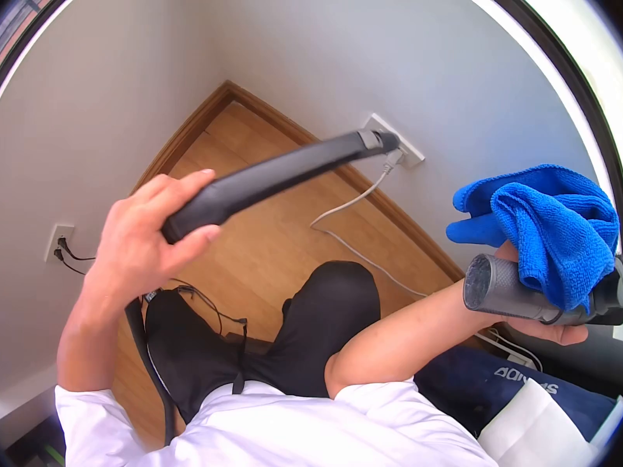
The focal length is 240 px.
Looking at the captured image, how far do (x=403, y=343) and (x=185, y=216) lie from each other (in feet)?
0.831

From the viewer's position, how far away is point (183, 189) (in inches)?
7.16

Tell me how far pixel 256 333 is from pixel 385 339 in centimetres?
54.8

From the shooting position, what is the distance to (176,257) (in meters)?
0.187

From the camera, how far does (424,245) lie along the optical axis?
684 millimetres

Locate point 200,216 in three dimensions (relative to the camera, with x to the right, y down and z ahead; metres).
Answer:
(-0.100, -0.015, 0.201)

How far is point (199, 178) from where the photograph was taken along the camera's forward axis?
19.4 cm

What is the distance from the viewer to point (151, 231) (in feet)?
0.533

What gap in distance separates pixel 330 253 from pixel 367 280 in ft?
1.132

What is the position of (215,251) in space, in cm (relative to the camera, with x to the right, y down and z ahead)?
(-28.8, 5.3, 68.5)

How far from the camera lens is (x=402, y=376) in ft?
0.776

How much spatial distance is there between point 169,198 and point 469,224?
1.024 feet

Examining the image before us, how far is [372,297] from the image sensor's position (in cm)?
38.1

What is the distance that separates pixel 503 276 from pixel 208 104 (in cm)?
80.0

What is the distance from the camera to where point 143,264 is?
0.524 ft

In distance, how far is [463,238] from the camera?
0.854 feet

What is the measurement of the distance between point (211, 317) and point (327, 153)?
0.643m

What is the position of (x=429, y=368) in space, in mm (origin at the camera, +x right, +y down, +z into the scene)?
(325, 364, 519)
